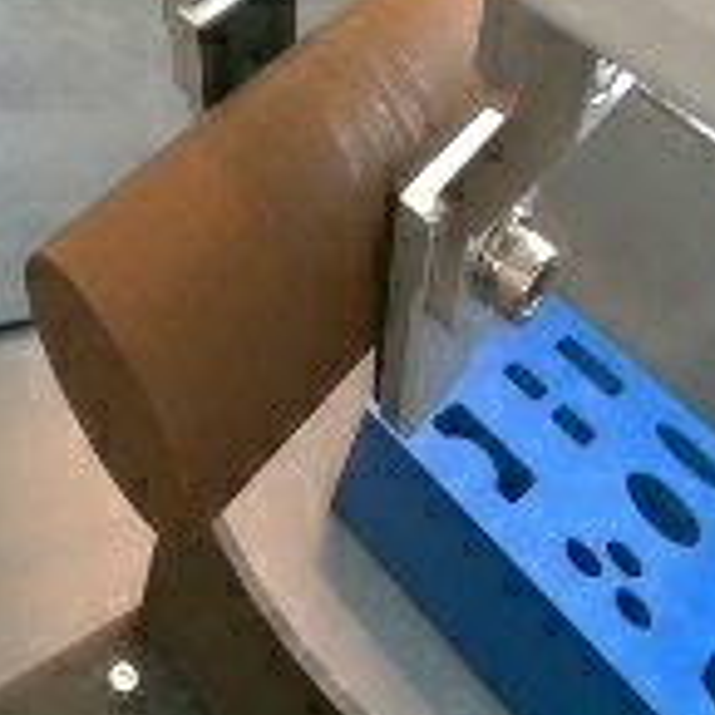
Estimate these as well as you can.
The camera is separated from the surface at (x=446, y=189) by 12cm.
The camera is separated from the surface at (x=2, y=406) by 34cm.
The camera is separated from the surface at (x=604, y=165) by 61cm.
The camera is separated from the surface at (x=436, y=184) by 11cm.
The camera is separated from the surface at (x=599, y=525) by 38cm.
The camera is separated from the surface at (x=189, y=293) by 11cm.
